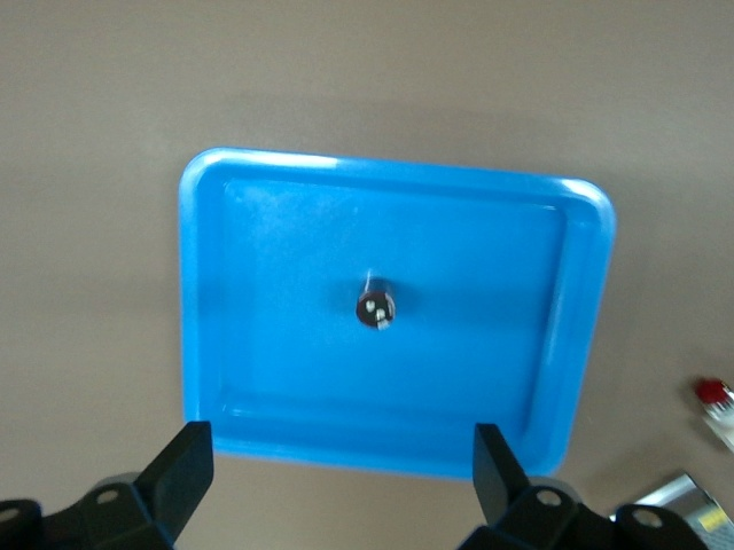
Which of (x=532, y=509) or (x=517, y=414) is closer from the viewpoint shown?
(x=532, y=509)

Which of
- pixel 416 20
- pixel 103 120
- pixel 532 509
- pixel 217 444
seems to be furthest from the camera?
pixel 217 444

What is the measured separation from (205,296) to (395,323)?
6.40 inches

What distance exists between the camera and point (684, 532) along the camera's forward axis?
0.09 meters

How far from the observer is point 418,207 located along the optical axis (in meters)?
0.36

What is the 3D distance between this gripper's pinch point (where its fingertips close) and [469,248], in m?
0.24

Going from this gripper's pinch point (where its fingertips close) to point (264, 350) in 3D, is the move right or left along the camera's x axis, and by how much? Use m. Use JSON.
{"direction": "left", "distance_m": 0.085}

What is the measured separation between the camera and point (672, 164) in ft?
1.14

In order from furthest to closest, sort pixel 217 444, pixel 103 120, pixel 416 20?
pixel 217 444
pixel 103 120
pixel 416 20

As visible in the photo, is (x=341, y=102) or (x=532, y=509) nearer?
(x=532, y=509)

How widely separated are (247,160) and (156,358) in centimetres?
20.5

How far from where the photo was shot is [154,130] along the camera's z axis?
35.6 centimetres

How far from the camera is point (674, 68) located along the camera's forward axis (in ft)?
1.09

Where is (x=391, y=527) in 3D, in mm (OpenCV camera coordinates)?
(21, 248, 442)

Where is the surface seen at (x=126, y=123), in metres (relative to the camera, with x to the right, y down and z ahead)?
(-0.197, -0.127, 0.355)

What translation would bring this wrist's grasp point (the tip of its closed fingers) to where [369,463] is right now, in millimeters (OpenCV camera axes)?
(10, 99, 225)

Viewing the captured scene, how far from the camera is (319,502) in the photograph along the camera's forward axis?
43.7 centimetres

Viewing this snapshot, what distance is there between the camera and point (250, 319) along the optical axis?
1.287 ft

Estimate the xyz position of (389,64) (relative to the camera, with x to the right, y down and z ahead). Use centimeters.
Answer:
(1.4, -16.5, 33.8)

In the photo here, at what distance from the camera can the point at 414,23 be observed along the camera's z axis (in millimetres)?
330

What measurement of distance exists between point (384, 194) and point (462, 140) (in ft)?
0.24

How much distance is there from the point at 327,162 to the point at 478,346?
203 millimetres

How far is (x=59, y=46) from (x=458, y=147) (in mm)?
321

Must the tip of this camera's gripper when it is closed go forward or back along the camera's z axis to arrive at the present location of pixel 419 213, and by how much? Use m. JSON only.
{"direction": "forward", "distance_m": 0.200}

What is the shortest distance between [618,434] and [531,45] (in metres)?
0.35

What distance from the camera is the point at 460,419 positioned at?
40.9 cm
